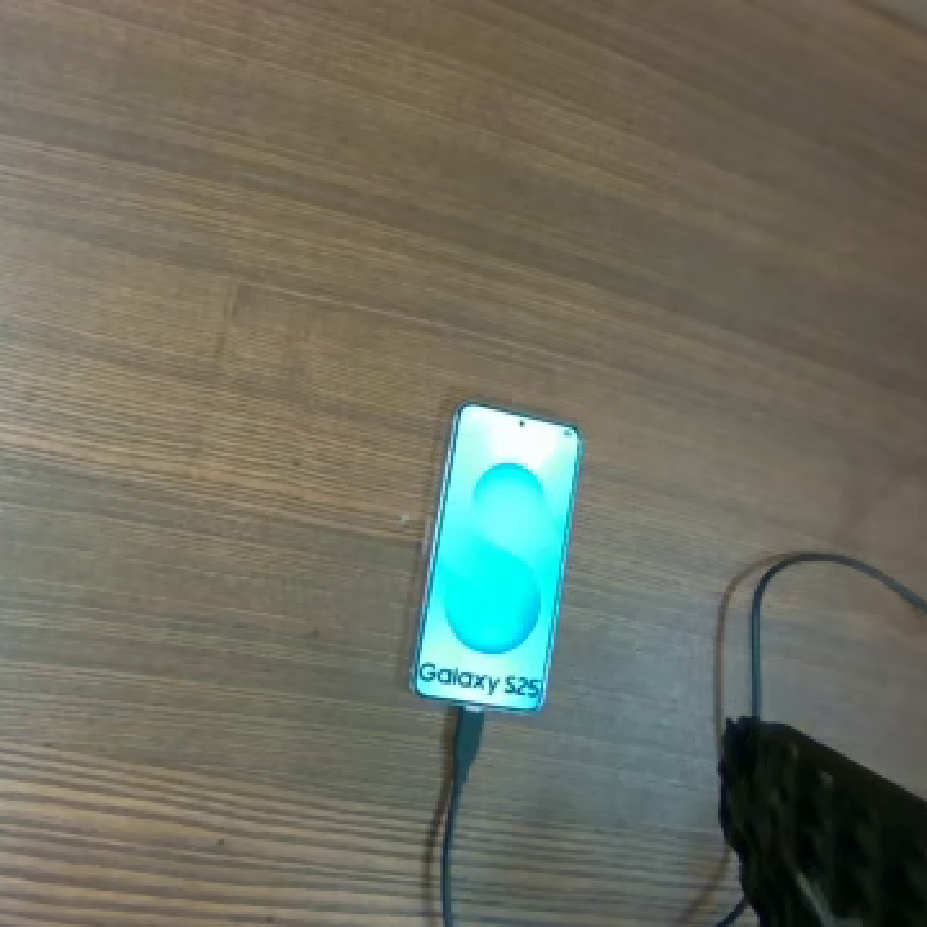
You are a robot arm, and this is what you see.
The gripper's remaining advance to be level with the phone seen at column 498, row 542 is eleven inches.
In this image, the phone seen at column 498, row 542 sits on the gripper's right.
